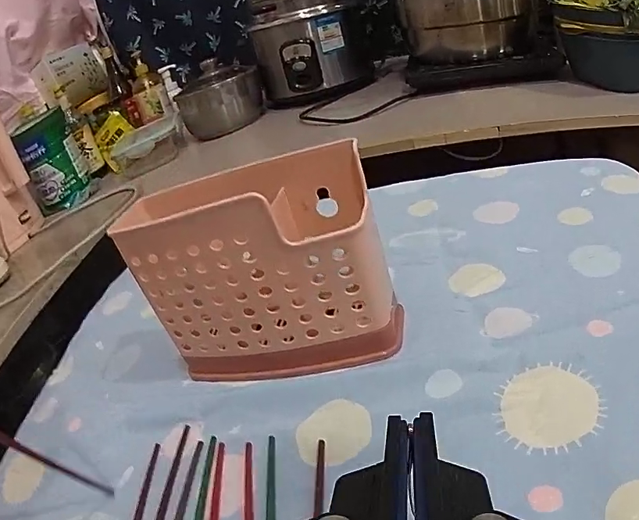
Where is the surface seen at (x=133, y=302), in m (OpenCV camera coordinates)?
(-0.229, 0.046, 0.559)

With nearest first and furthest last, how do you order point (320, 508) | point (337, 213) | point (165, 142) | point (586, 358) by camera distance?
1. point (320, 508)
2. point (586, 358)
3. point (337, 213)
4. point (165, 142)

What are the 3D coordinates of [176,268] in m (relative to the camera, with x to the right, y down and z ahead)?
(-0.102, 0.004, 0.334)

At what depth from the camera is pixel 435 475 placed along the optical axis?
8.8 centimetres

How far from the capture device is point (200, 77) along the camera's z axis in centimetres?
95.2

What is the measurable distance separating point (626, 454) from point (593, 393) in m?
0.049

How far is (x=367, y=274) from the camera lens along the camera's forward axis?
1.039 feet

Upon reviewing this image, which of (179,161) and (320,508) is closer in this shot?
(320,508)

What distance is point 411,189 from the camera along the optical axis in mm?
570

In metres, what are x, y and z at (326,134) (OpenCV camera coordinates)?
(0.006, -0.200, 0.754)

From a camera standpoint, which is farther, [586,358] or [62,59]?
[62,59]

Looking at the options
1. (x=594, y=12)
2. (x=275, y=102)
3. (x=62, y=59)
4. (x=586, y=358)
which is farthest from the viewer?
(x=62, y=59)

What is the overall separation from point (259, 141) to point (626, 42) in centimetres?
61.9

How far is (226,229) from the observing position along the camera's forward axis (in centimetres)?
30.4

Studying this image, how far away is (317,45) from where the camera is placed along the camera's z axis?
2.879 ft

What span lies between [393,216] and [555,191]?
178 mm

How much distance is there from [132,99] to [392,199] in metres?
0.834

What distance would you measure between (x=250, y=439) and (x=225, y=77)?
0.787 meters

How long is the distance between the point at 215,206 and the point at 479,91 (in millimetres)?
615

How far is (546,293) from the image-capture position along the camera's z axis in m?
0.342

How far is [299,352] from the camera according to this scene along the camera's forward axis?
13.89 inches

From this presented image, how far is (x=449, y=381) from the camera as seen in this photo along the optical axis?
30.3 cm

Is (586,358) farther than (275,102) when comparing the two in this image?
No
